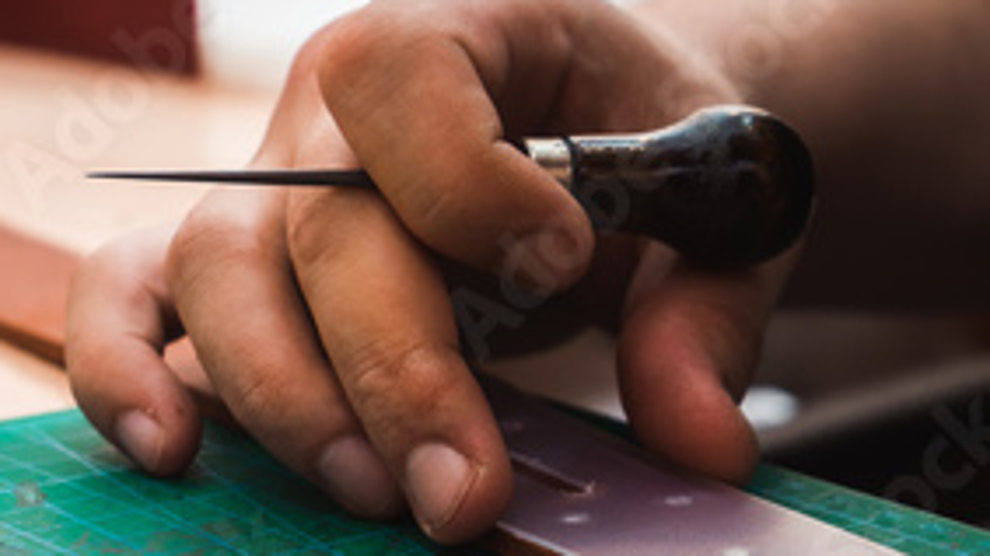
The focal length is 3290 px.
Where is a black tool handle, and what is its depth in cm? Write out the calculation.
Location: (701, 187)
Endpoints: (533, 145), (813, 194)
Size in pixels = sqrt((813 - 533)**2 + (194 - 145)**2) = 284 px
True size ~ 5.2 cm
Distance = focal length * true size / size in pixels = 3290 * 5.2 / 284 = 60.2 cm
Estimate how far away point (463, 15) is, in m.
0.61
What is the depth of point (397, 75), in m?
0.59
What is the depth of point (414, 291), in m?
0.58
